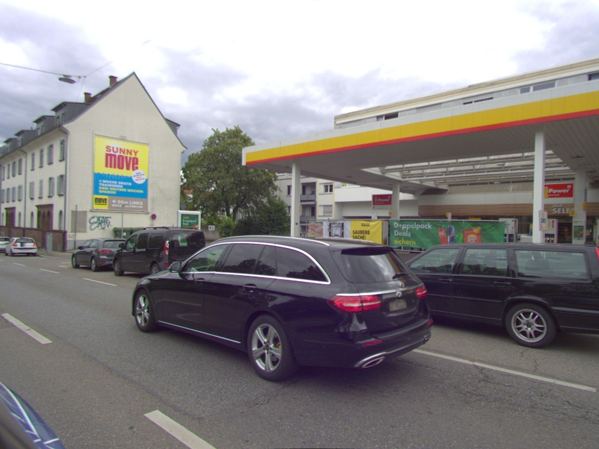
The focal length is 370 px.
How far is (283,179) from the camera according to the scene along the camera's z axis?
5290 cm

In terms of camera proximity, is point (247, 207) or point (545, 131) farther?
point (247, 207)

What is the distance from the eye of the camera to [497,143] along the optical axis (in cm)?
1376

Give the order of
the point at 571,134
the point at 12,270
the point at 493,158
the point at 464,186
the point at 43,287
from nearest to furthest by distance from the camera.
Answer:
the point at 43,287
the point at 571,134
the point at 12,270
the point at 493,158
the point at 464,186

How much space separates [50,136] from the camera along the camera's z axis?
36.5m

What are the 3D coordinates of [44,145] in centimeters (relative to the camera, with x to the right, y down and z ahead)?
(-2566, -776, 3900)

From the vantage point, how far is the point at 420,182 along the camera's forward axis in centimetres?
2547

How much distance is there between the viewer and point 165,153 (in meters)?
39.3

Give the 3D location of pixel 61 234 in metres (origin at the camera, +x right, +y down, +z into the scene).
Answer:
(-21.00, 0.85, 34.11)

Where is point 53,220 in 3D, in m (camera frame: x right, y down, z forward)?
(-23.06, -0.34, 36.24)

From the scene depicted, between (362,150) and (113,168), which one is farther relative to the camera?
(113,168)

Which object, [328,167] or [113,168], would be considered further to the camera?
[113,168]

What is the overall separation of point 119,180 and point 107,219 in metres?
3.69

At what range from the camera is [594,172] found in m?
18.8

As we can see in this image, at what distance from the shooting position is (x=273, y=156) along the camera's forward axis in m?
17.7

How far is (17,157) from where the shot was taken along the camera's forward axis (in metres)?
47.9

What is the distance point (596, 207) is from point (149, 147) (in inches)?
1474

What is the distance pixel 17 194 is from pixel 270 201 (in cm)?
3141

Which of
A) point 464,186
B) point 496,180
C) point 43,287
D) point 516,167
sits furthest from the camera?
point 464,186

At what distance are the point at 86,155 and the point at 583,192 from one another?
36914 millimetres

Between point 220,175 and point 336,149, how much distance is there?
27843 millimetres

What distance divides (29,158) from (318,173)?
3750 centimetres

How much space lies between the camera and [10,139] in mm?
51353
